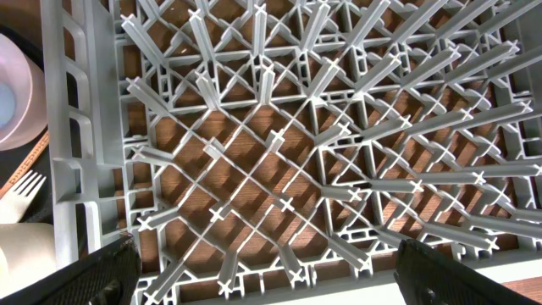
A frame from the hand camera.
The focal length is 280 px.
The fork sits 309 mm from the gripper's fingertips.
